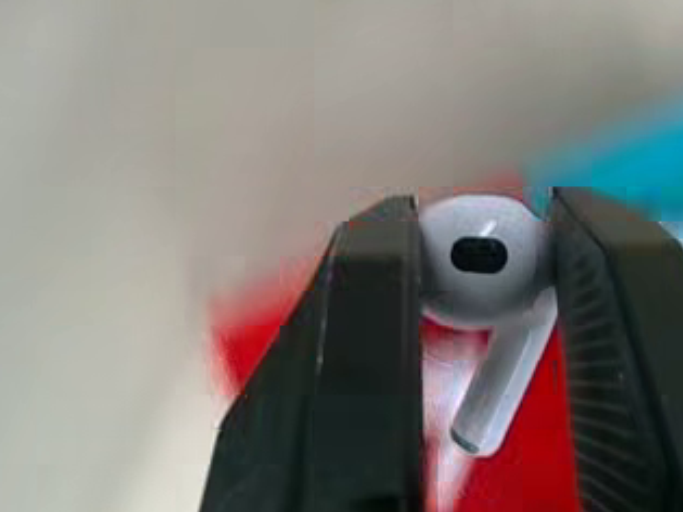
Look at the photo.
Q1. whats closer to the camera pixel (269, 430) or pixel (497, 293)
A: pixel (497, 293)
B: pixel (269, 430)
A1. B: pixel (269, 430)

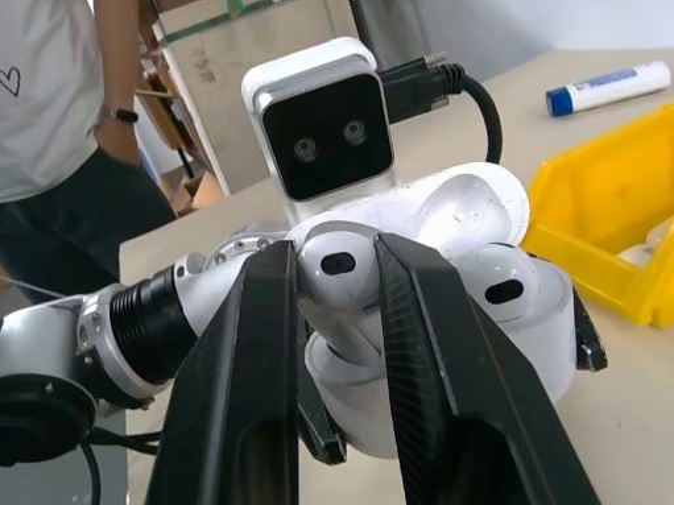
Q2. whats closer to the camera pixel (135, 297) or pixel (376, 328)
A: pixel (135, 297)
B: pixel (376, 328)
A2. B: pixel (376, 328)

